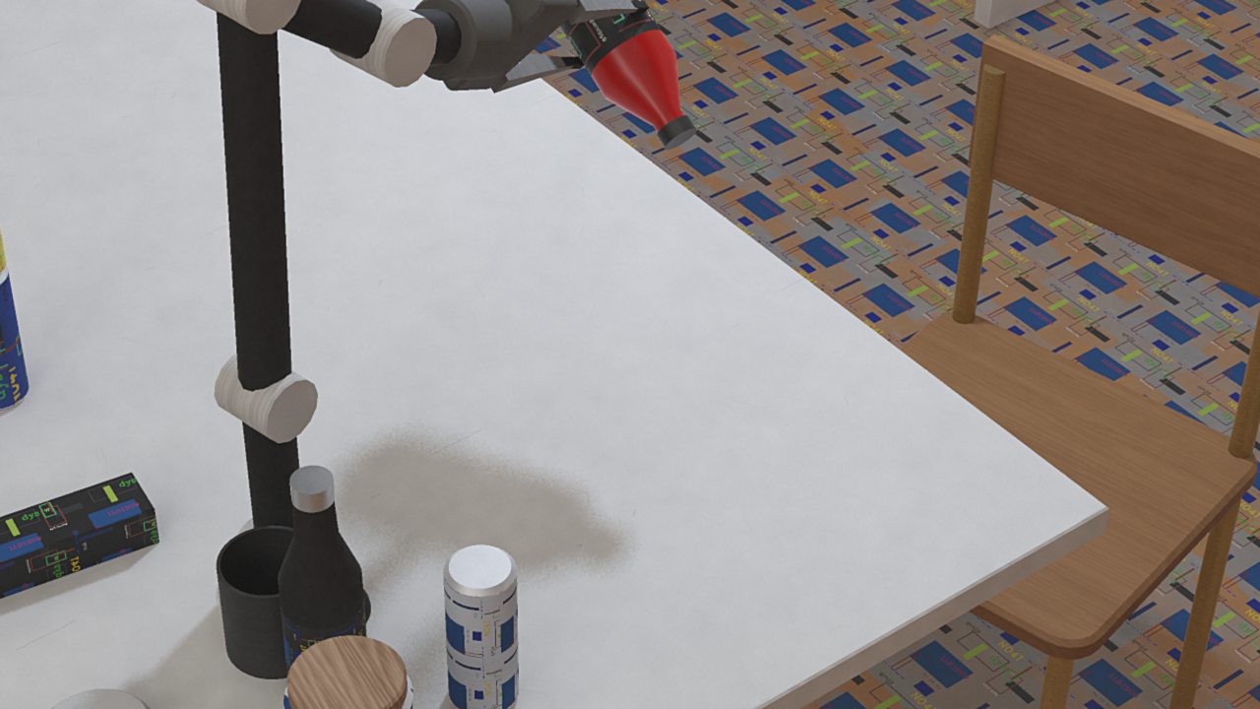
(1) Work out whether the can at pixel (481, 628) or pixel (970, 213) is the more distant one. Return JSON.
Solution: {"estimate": "pixel (970, 213)"}
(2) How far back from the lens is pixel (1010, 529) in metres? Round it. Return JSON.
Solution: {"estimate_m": 2.0}
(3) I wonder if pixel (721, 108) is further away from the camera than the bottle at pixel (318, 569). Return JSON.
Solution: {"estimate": true}
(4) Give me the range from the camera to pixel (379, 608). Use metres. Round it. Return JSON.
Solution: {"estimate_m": 1.9}
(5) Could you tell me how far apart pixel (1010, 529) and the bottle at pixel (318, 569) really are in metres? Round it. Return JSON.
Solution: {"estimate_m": 0.6}
